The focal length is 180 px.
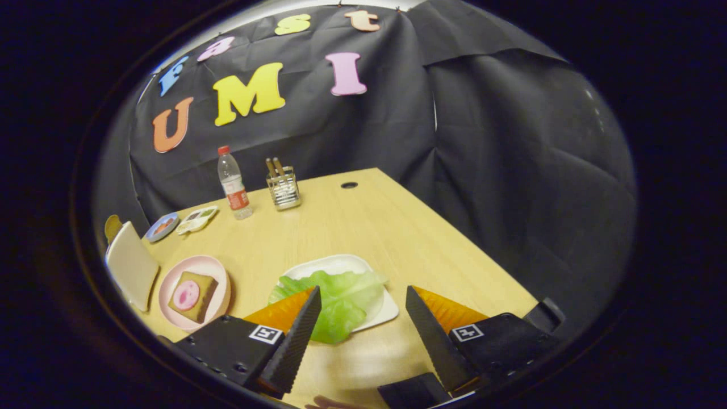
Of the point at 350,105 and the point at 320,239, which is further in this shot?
the point at 350,105

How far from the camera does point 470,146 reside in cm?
62.1

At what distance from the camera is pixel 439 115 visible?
704 mm

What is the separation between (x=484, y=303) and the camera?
16.7 centimetres

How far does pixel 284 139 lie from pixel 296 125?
0.289 feet

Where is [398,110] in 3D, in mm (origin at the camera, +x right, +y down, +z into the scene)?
(142, -540, 749)

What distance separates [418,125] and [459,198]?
45.0 cm

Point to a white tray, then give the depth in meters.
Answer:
[341, 264], 0.268 meters

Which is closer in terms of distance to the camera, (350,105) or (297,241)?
(297,241)

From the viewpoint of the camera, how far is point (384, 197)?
49.0 cm

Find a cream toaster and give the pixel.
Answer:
[132,266]

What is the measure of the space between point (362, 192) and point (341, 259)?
0.985 feet

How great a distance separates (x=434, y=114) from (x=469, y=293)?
891 mm

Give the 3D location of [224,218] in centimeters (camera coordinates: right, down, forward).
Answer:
(-45.2, 3.7, 43.9)

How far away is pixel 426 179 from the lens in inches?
36.63

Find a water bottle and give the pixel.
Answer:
(233, 182)

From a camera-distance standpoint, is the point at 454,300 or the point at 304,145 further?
the point at 304,145

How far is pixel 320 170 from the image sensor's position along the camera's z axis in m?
0.819

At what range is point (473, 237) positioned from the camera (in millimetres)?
737

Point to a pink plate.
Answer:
(218, 272)

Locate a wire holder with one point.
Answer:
[283,189]

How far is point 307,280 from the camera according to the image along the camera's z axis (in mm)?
220
